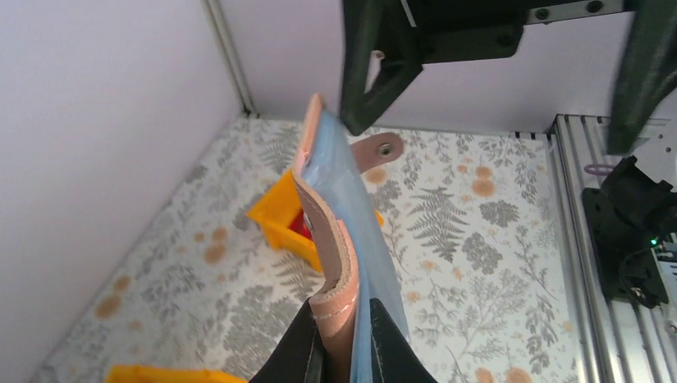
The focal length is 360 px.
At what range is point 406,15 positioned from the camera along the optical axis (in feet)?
0.597

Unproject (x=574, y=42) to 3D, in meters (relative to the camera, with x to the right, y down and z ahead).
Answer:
(0.422, -0.268, 0.629)

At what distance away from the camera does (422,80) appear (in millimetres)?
757

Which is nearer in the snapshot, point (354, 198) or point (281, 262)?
point (354, 198)

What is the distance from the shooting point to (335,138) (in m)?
0.125

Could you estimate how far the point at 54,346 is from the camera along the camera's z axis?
20.73 inches

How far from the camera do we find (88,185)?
0.545 m

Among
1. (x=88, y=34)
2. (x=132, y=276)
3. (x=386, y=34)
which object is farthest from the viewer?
(x=132, y=276)

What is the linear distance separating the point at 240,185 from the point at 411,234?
1.160 feet

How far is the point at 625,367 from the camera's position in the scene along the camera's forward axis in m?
0.421

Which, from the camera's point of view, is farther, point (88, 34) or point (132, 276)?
point (132, 276)

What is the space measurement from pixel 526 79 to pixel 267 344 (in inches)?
26.56

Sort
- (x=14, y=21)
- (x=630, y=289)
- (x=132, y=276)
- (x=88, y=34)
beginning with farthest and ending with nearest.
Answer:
1. (x=132, y=276)
2. (x=88, y=34)
3. (x=630, y=289)
4. (x=14, y=21)

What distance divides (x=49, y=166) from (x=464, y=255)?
61.3 centimetres

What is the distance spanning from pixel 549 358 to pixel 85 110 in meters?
0.726

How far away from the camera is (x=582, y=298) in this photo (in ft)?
1.584

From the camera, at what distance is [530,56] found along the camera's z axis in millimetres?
666

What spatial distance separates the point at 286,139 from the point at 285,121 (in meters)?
0.066

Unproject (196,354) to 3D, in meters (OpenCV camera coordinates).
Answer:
(-0.200, 0.229, 0.496)

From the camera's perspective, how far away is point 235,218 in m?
0.658

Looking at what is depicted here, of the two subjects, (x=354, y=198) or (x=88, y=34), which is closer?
(x=354, y=198)

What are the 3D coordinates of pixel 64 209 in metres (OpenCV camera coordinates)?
(-0.402, 0.026, 0.515)

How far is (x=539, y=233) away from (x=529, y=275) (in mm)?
83
